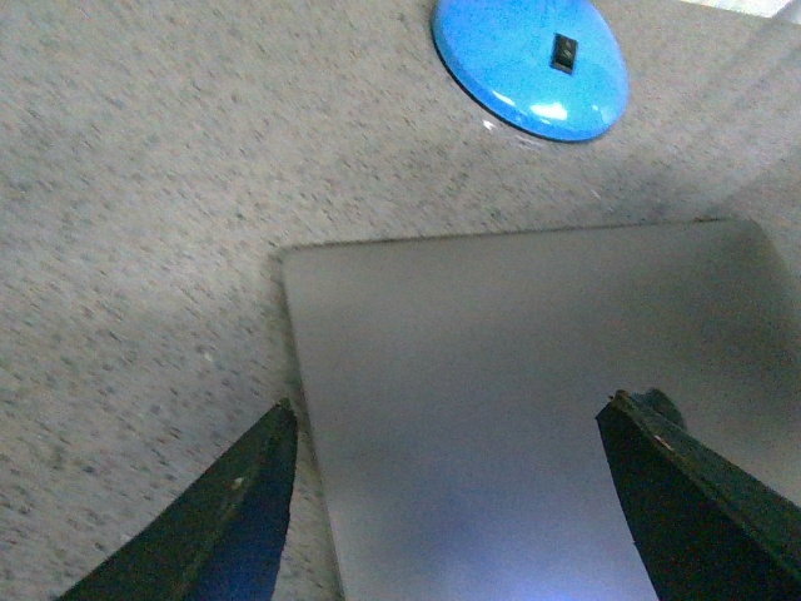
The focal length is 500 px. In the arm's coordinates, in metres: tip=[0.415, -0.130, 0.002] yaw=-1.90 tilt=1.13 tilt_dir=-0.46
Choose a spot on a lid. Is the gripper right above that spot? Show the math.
Lid: pixel (520, 63)
Where the gripper would land: (353, 501)
Offset right in the picture ≈ 0.070 m
Offset up in the picture ≈ 0.233 m
Picture right, in the arm's axes = (cos(yaw), sin(yaw)) = (cos(-1.90), sin(-1.90)) = (-0.323, -0.946)
Picture up, in the arm's axes = (-sin(yaw), cos(yaw)) = (0.946, -0.323)
Move = offset right × picture right + offset up × picture up = 0.070 × (-0.323, -0.946) + 0.233 × (0.946, -0.323) = (0.198, -0.141) m
Target = tip + move = (0.415, -0.130) + (0.198, -0.141) = (0.613, -0.271) m
Distance to move = √(0.198² + (-0.141)²) = 0.243 m
Lined up (within 0.02 m)? 0.243 ≥ 0.02, so no
